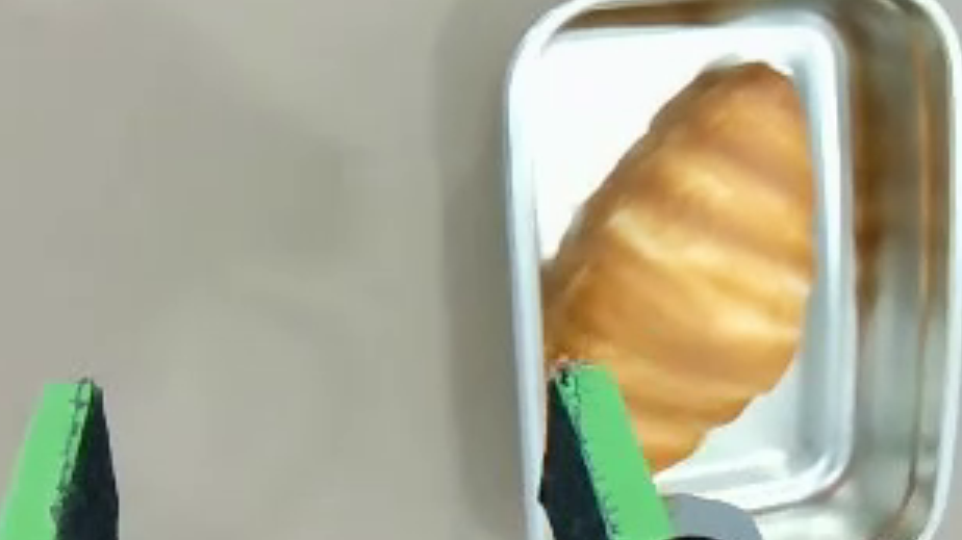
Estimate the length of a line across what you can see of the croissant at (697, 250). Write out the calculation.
Physical span ≈ 7.3 cm
Edges: (615, 168), (794, 347)
Span in pixels = sqrt((794 - 615)^2 + (347 - 168)^2) = 253 px
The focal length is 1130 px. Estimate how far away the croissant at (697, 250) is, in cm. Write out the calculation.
Distance = focal length * physical span / span in pixels = 1130 * 7.3 / 253 = 32.6 cm
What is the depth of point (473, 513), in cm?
35.2
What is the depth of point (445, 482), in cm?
35.0
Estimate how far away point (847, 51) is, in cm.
32.6
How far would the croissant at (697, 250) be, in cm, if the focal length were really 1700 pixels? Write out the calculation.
Distance = focal length * physical span / span in pixels = 1700 * 7.3 / 253 = 49.1 cm
